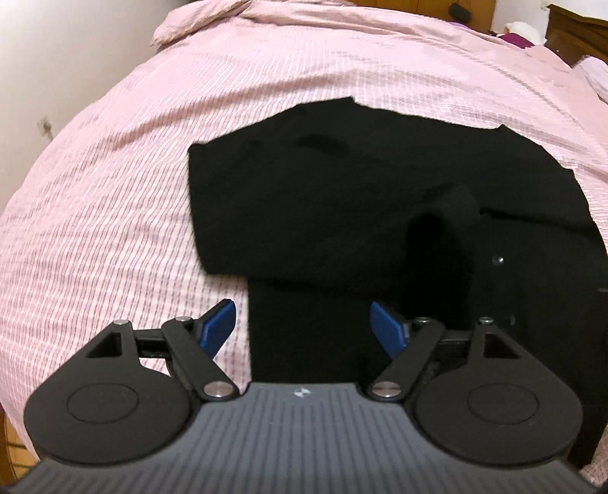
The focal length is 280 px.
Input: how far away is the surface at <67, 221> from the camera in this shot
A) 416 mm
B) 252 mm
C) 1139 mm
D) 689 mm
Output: B
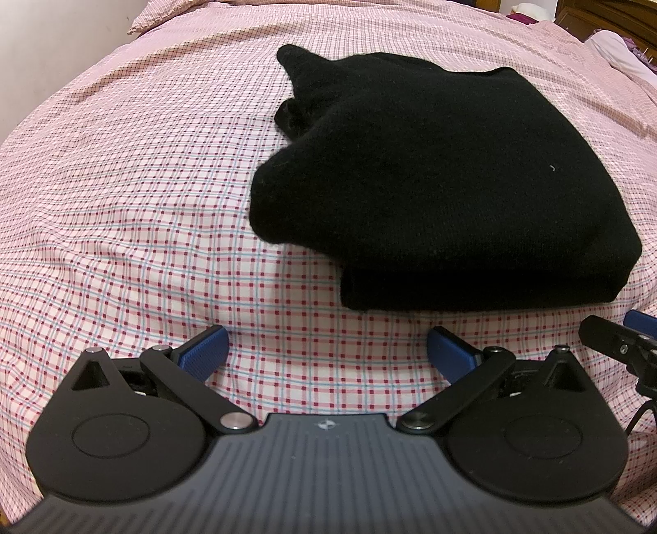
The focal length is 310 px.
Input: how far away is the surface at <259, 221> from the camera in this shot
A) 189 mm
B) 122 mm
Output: B
